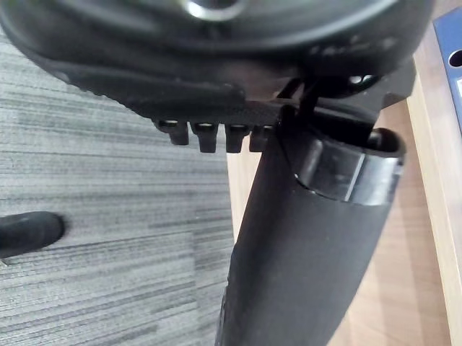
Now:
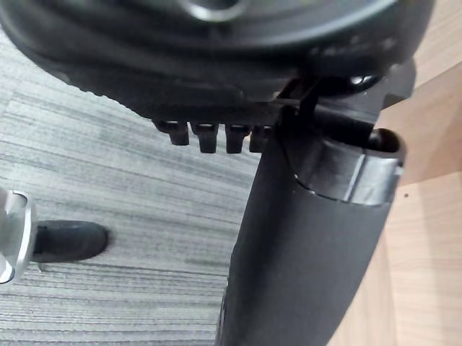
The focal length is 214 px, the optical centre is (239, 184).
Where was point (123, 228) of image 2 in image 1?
[76, 211]
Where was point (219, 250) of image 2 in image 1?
[179, 211]
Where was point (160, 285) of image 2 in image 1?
[130, 252]
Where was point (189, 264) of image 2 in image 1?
[153, 228]
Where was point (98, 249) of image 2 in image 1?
[57, 234]
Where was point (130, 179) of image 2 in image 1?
[68, 161]
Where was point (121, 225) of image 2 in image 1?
[74, 208]
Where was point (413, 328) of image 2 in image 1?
hidden
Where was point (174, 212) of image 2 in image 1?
[125, 185]
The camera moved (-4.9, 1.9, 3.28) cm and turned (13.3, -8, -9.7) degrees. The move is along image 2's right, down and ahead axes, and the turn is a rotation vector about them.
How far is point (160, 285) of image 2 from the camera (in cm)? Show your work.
Same point in image 1: (130, 252)
Lens distortion: small
With the camera's turn undone = (130, 252) rotated by (-13.3, 8, 9.7) degrees = (143, 287)
Parallax in x = 143 − 160 = -17 px
Pixels from centre = 143 − 239 = -96 px
Depth = (focal length × move right − pixels from centre × move ahead) ÷ parallax = (214 × (-4.9) − (-96) × 3.28) ÷ (-17) = (-1048.6 − (-314.88)) ÷ (-17) = -733.72 ÷ (-17) = 43.2 cm
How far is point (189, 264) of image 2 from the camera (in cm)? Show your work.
Same point in image 1: (153, 228)
Lens distortion: small
With the camera's turn undone = (153, 228) rotated by (-13.3, 8, 9.7) degrees = (171, 266)
Parallax in x = 171 − 189 = -18 px
Pixels from centre = 171 − 239 = -68 px
Depth = (focal length × move right − pixels from centre × move ahead) ÷ parallax = (214 × (-4.9) − (-68) × 3.28) ÷ (-18) = (-1048.6 − (-223.04)) ÷ (-18) = -825.56 ÷ (-18) = 45.9 cm
